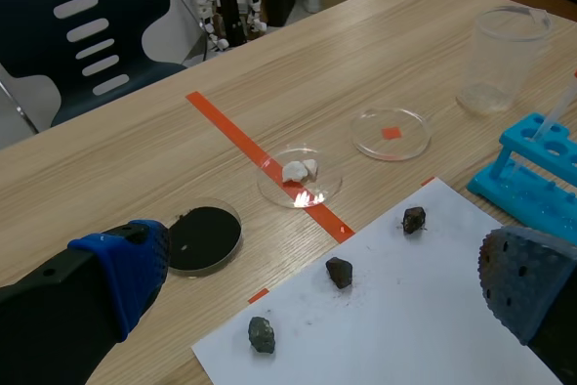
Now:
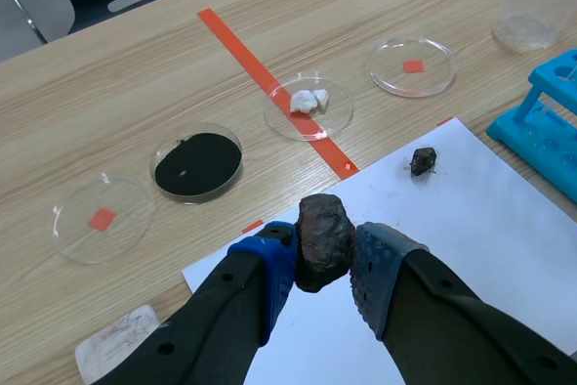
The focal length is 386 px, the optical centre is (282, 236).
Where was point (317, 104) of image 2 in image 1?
[308, 172]
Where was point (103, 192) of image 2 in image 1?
hidden
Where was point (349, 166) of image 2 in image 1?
[343, 229]
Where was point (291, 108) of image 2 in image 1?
[283, 179]
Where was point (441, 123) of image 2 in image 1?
[425, 183]
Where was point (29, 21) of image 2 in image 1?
[18, 108]
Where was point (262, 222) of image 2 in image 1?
[267, 290]
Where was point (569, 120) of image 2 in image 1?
[539, 173]
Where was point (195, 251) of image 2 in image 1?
[203, 325]
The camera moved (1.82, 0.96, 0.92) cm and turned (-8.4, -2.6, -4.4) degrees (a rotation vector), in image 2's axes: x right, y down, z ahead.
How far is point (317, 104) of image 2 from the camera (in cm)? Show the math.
Match in image 1: (308, 172)
Lens distortion: small
Without the rotation = (308, 172) rotated by (8.4, 2.6, 4.4) degrees = (334, 115)
Shift in x = 334 - 317 = 17 px
Pixels from centre = 334 - 282 = 52 px
Depth = (focal length * move right - pixels from centre * move ahead) / shift = (386 * 1.82 - 52 * 0.92) / 17 = (702.52 - 47.84) / 17 = 654.68 / 17 = 38.5 cm
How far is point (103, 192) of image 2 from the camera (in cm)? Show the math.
Match in image 1: hidden, so can't triangulate
Depth: about 36.1 cm
